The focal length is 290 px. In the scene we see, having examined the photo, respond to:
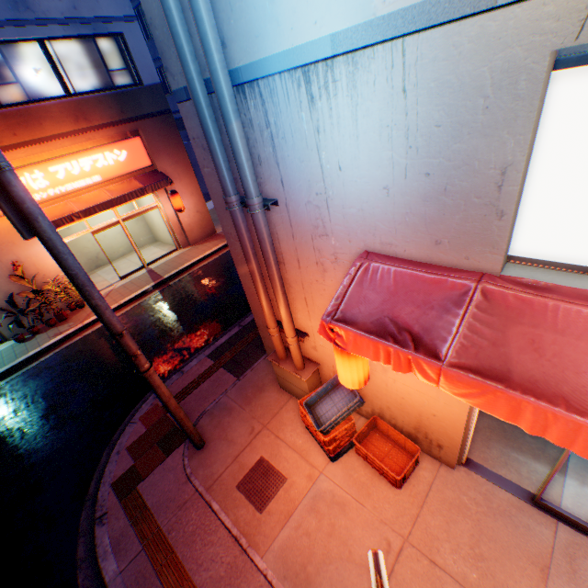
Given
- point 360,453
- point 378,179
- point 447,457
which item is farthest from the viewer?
point 360,453

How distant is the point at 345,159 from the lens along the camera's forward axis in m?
3.05

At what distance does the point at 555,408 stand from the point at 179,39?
481 centimetres

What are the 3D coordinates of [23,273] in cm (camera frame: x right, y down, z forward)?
(-950, -73, 1032)

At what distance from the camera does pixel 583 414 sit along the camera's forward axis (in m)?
1.92

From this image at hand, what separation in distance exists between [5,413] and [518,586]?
38.5 ft

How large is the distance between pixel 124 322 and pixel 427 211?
11204 millimetres

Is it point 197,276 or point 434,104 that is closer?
point 434,104

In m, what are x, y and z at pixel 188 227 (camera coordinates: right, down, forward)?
(-5.24, -3.32, 14.66)

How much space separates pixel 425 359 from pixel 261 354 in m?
5.76

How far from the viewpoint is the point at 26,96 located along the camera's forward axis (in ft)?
32.4

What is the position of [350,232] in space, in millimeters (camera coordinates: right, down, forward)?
(680, -735, 3539)

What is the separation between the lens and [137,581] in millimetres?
4434

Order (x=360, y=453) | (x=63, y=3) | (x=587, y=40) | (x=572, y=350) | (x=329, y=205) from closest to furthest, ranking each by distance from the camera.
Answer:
(x=587, y=40), (x=572, y=350), (x=329, y=205), (x=360, y=453), (x=63, y=3)

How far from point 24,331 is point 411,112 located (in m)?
14.5

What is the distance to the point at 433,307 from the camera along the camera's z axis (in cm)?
282

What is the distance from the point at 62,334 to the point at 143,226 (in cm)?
770

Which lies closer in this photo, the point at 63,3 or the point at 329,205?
the point at 329,205

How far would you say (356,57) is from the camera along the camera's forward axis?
247cm

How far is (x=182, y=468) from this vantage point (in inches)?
225

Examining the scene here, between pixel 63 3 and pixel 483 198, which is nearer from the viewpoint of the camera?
pixel 483 198

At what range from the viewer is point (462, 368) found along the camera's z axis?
2.37 metres

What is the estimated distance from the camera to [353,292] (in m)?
3.27
